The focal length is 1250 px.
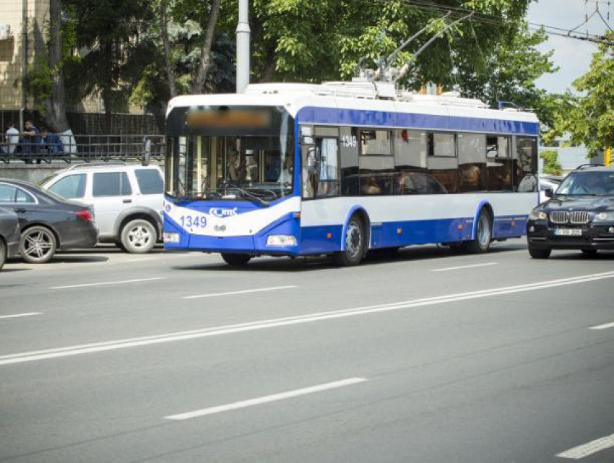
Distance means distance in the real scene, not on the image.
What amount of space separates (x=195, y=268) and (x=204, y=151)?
80.6 inches

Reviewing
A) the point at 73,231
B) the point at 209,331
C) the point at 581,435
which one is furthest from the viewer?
the point at 73,231

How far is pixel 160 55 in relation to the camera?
5256 centimetres

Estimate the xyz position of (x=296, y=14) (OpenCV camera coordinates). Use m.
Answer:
(-0.33, -6.78, 39.09)

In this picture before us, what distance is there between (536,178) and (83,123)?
1328 inches

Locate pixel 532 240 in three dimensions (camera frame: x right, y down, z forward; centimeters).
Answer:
(410, 17, 2269)

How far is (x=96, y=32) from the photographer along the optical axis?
1977 inches

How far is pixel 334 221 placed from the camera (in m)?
20.3

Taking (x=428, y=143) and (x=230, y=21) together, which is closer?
(x=428, y=143)

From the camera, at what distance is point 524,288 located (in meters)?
16.5

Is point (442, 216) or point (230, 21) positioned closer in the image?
point (442, 216)

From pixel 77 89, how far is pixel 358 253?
1349 inches

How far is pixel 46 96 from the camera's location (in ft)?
136

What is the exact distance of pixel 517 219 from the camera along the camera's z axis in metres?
27.1

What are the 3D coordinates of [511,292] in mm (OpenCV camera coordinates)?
(2606, 775, 15953)

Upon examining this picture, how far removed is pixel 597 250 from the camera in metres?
24.0

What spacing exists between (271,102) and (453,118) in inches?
243

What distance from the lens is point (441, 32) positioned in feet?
128

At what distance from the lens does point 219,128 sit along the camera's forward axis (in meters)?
19.9

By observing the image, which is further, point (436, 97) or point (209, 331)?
point (436, 97)

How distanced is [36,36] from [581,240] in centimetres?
3284

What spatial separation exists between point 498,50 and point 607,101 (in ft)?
50.3

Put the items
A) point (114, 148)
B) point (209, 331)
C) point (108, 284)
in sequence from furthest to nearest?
1. point (114, 148)
2. point (108, 284)
3. point (209, 331)
